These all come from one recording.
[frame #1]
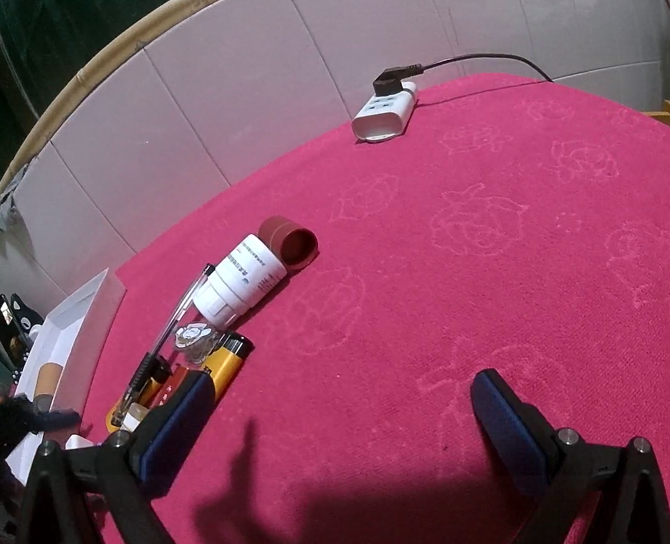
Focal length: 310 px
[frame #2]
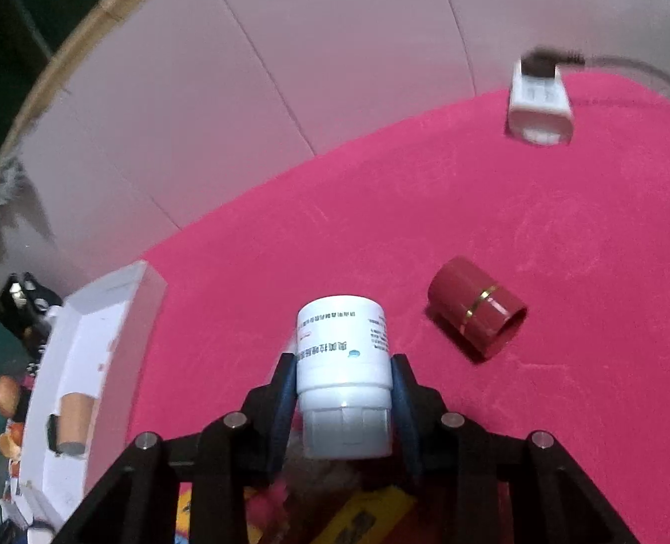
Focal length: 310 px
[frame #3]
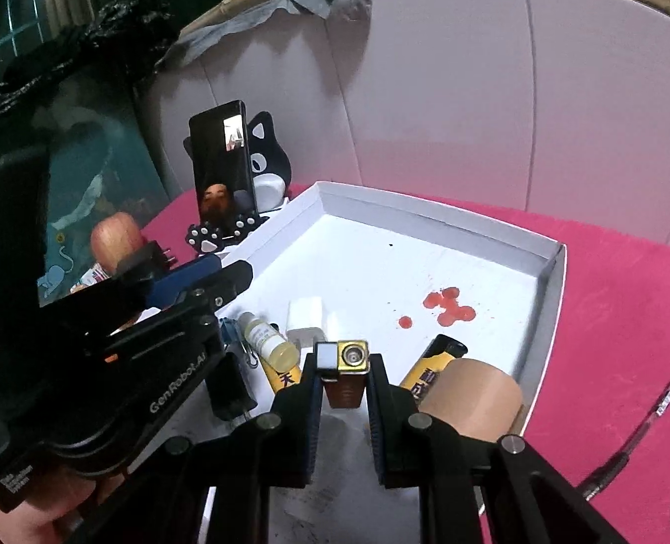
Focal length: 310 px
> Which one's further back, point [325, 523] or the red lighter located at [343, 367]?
point [325, 523]
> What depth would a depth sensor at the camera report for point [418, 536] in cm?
11.5cm
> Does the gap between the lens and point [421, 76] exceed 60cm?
no
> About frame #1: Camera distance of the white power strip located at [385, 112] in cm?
27.8cm
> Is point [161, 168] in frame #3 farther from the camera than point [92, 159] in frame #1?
yes
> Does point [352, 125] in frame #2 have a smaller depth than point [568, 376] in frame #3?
no
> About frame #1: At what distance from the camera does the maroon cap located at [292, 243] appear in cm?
19.7cm
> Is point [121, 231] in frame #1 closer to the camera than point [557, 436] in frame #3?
no
